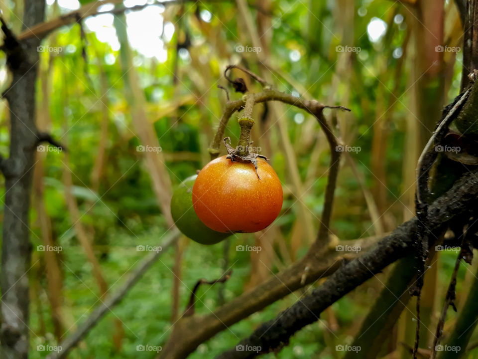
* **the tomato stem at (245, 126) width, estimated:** 0.004 m
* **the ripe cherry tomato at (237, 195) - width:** 0.025 m
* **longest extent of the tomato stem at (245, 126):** 0.017 m
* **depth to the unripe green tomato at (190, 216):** 0.165 m
